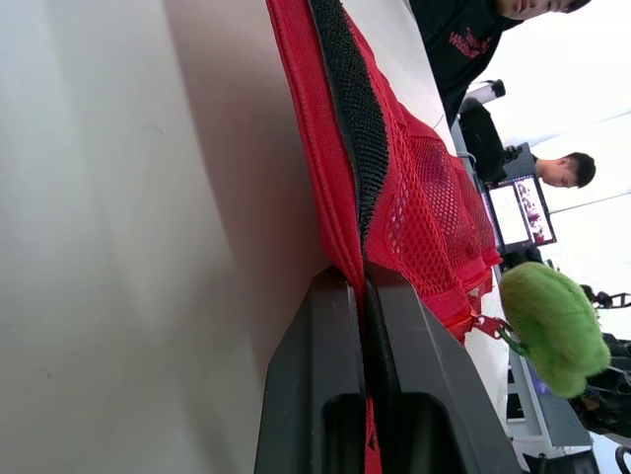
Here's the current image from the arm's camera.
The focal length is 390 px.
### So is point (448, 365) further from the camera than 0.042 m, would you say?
yes

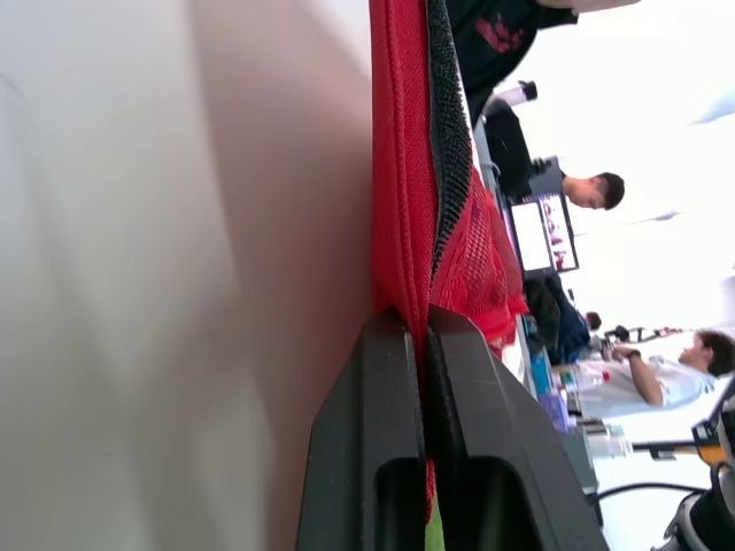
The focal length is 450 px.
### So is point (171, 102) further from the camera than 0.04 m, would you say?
yes

